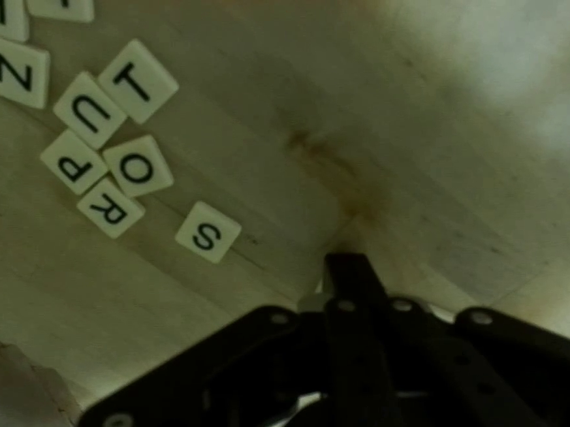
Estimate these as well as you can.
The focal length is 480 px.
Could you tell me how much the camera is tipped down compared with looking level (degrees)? 60°.
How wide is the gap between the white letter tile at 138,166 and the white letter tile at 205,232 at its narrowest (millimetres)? 11 mm.
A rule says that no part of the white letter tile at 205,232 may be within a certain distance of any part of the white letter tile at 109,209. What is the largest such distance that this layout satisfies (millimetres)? 14 mm.
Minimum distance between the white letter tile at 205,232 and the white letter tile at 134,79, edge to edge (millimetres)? 33 mm.
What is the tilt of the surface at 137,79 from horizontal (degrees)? 2°.
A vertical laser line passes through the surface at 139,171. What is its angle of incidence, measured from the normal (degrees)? 2°.
